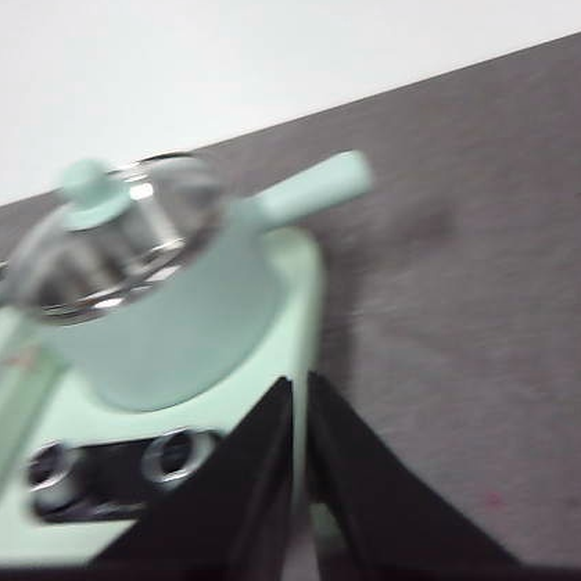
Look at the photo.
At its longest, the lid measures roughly fifteen centimetres.
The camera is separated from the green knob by thirty-seven centimetres.
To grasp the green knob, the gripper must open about four centimetres.
